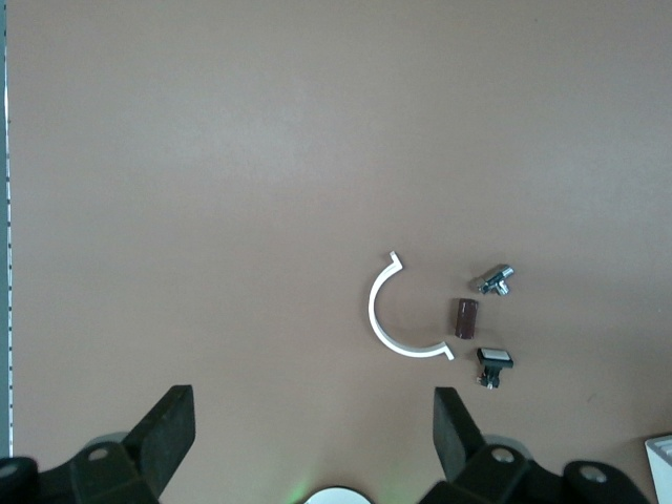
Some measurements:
- Is the spot at <184, 404> nearer the camera than the spot at <515, 259>, or is it the reverse?
- The spot at <184, 404>, I think.
- Which has the lower depth value, the spot at <123, 343> or the spot at <635, 249>?
- Pretty sure it's the spot at <635, 249>.
- In the actual world, the spot at <373, 471> is how far from the spot at <338, 137>?
- That's roughly 0.589 meters.
- What's the camera depth reading for the spot at <373, 471>?
- I'd say 0.731 meters.
